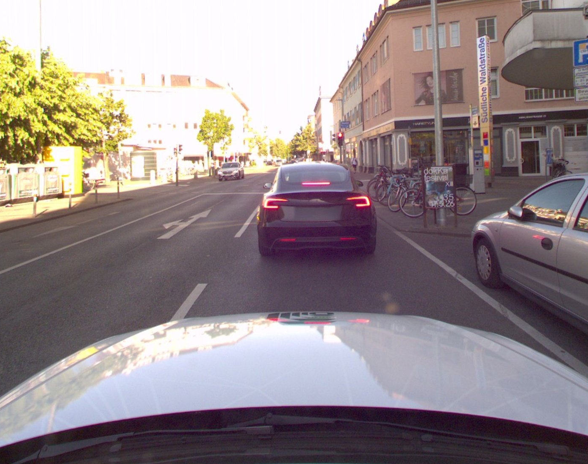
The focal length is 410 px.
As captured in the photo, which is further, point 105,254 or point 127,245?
point 127,245

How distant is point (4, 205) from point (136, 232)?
9.93m

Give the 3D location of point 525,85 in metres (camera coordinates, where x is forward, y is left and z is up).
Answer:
(12.97, -7.69, 4.80)

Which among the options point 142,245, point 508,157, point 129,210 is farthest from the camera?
point 508,157

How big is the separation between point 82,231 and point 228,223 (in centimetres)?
352

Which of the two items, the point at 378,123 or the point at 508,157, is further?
the point at 378,123

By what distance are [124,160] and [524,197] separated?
43130 mm

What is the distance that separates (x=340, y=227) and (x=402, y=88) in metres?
23.0

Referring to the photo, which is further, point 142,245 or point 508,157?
point 508,157

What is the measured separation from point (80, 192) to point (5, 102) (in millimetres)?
5647

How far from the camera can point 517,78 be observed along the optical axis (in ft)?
39.3

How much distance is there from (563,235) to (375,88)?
3113 centimetres

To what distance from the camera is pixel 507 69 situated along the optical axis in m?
10.4

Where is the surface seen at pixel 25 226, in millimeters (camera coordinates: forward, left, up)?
(11826, 7612, 200)

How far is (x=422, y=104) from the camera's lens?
1009 inches

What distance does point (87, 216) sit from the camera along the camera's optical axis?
1321 centimetres

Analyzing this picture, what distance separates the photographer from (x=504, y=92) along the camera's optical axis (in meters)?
23.8

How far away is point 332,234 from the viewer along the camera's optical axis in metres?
5.87

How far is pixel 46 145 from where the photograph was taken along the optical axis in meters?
19.8

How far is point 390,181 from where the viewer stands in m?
12.5

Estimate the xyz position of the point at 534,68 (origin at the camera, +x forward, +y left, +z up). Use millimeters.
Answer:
(10420, -6470, 4321)

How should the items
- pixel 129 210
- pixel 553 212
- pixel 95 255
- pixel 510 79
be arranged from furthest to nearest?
1. pixel 129 210
2. pixel 510 79
3. pixel 95 255
4. pixel 553 212

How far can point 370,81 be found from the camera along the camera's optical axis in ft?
111
